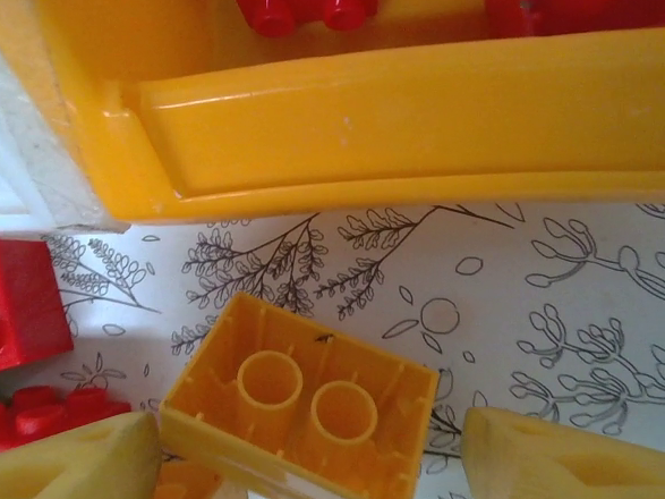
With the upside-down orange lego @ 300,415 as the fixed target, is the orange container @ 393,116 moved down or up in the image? down
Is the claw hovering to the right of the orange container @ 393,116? no
